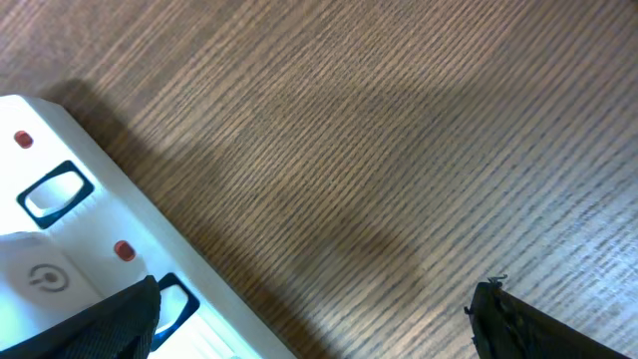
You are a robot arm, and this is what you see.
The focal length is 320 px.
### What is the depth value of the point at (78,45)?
13.6 centimeters

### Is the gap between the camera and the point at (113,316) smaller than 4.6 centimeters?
No

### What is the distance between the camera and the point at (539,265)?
11.3 centimeters

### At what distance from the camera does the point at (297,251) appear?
12.3 centimeters

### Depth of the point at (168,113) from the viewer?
13.1 centimeters

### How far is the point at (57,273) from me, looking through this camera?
8.6 centimeters

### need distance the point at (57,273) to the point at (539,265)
15.1 centimeters

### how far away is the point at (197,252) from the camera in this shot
12.7 centimeters

